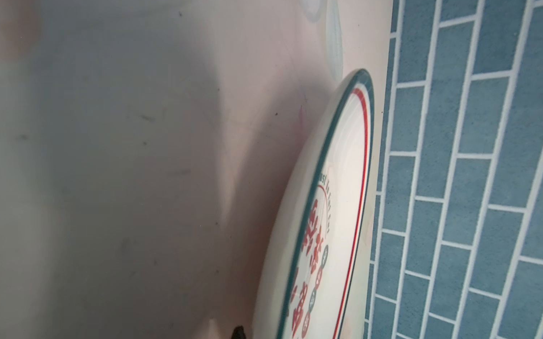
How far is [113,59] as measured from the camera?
0.061 meters

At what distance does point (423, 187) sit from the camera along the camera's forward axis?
0.392 m

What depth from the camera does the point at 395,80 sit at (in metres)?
0.390

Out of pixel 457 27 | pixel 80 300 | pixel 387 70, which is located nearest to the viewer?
pixel 80 300

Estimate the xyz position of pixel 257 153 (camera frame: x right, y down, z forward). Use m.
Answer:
(-0.008, -0.006, 0.115)

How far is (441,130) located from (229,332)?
0.387 m

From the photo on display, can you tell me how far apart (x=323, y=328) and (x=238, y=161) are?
17.0 cm

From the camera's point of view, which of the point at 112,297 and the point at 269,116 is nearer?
the point at 112,297

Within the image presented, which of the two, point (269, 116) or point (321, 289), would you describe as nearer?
point (269, 116)

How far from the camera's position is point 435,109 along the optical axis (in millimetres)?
370

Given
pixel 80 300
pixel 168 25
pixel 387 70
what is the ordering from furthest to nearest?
1. pixel 387 70
2. pixel 168 25
3. pixel 80 300

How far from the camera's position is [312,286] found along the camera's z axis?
0.166m

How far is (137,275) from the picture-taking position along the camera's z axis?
67 mm

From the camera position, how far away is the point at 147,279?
7.0 centimetres

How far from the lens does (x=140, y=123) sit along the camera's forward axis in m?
0.067

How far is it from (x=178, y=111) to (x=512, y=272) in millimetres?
478

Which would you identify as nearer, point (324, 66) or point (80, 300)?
point (80, 300)

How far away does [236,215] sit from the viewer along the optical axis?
0.343ft

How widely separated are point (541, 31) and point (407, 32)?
5.06 inches

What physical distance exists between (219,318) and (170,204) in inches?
2.22

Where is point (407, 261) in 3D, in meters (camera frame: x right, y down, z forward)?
(0.230, 0.150, 0.421)

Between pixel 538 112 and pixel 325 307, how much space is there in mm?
334

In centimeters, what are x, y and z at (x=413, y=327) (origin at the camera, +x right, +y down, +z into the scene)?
(25.3, 26.7, 43.2)
